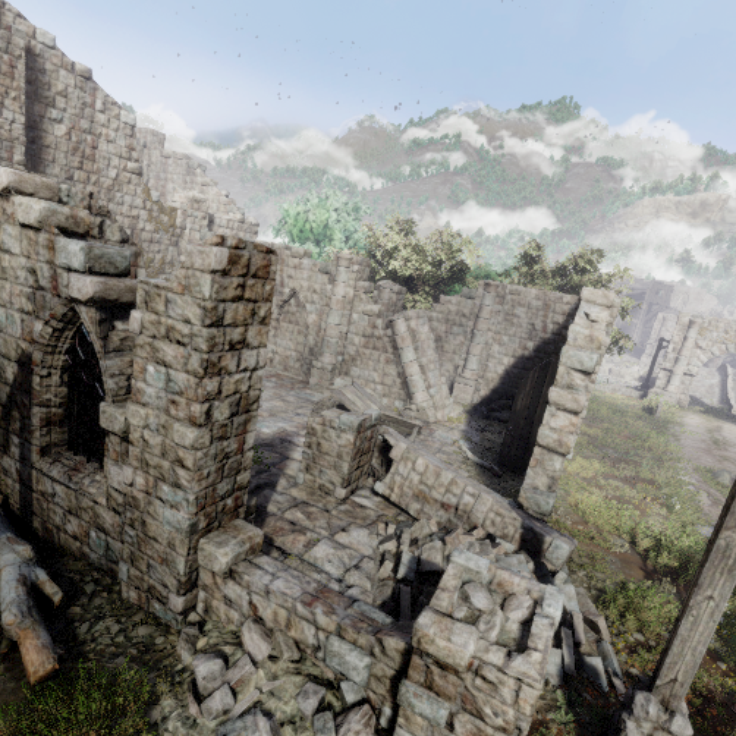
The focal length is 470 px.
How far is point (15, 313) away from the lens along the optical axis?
26.2ft

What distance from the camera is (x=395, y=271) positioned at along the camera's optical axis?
97.7 feet

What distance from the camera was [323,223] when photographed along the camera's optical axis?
38087 mm

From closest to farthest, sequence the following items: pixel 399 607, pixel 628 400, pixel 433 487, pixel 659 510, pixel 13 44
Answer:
pixel 399 607
pixel 433 487
pixel 659 510
pixel 13 44
pixel 628 400

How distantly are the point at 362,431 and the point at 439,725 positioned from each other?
6.69 meters

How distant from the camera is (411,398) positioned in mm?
19875

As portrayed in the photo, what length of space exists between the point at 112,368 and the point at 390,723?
21.1 feet

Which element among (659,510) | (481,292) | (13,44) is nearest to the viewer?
(659,510)

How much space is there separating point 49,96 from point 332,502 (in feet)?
60.3

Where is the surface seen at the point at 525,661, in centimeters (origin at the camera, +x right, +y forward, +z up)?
(159, 467, -299)

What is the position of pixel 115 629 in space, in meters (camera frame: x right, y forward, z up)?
(-3.71, 6.44, -3.84)

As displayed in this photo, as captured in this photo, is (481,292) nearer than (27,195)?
No

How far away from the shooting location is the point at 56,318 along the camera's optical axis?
7.63 meters

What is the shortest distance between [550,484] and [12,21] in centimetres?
2230

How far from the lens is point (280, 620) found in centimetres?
618

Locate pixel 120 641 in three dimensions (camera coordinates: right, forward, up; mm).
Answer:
(-3526, 6250, -3903)

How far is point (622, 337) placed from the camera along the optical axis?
86.7 feet

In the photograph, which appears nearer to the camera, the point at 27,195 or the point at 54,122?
the point at 27,195

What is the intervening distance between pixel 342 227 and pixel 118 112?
19.6 meters

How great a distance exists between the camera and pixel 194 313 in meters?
5.88

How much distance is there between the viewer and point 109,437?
7.30 meters

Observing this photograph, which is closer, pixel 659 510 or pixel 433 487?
pixel 433 487

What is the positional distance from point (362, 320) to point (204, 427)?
15.2 m
